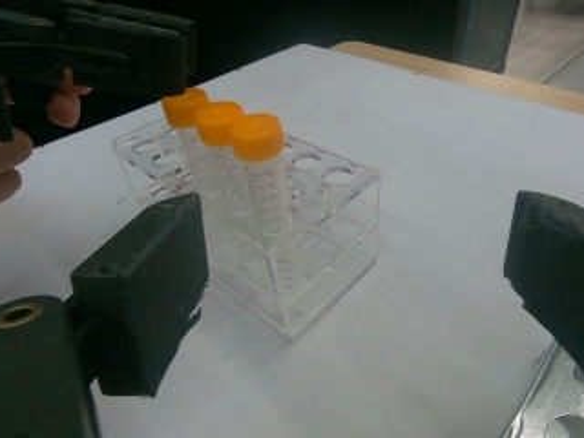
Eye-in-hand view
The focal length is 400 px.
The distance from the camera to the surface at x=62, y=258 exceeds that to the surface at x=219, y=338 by 7 cm.
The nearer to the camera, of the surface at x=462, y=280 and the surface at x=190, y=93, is the surface at x=190, y=93.
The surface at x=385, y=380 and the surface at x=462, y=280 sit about 8 cm from each other.
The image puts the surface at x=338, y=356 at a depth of 21 cm.
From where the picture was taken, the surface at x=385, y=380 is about 20 cm away.
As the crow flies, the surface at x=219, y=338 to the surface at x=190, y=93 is 13 cm.
